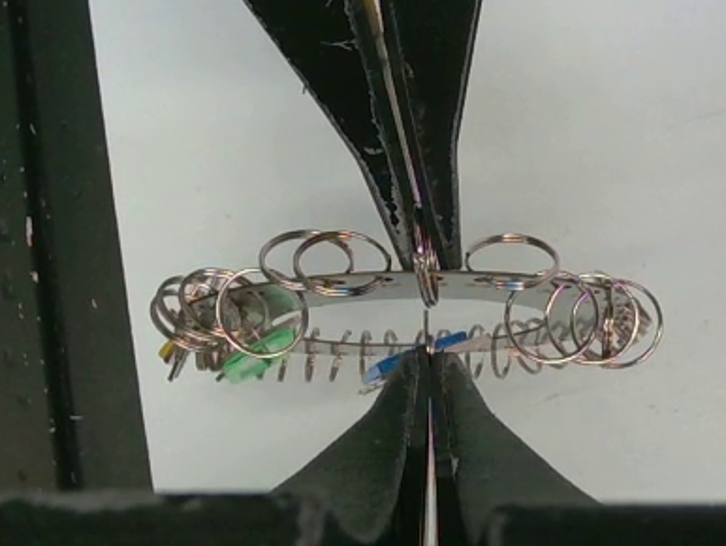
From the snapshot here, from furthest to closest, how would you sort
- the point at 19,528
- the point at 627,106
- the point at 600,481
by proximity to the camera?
the point at 627,106 > the point at 600,481 > the point at 19,528

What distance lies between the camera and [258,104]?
0.43 metres

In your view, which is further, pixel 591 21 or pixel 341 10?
pixel 591 21

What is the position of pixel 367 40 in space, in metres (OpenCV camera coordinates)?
(0.001, -0.043, 0.138)

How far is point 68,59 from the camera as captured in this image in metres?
0.43

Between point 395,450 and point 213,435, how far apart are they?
0.31m

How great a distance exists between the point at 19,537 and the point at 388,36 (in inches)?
4.66

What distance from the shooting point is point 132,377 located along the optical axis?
393mm

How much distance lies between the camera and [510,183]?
0.45 metres

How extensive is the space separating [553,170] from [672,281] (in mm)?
103

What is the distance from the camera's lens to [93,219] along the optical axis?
41.1 cm

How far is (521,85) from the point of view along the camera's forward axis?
46.6cm

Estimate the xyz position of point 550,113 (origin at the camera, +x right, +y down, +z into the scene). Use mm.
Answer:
(120, -102, 464)

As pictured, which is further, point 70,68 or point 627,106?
point 627,106

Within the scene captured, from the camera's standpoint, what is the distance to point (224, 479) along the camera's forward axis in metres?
0.38

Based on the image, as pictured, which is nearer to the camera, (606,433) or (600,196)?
(606,433)

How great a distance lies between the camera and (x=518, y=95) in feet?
1.52

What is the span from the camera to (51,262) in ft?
1.32

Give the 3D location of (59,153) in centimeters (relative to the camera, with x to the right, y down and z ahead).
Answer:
(-16.4, -6.5, 41.7)

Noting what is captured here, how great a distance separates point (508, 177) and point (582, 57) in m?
0.10

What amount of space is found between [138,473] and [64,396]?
0.05 m

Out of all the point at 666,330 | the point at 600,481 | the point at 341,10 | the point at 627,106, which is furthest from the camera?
the point at 627,106

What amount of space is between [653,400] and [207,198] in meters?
0.29
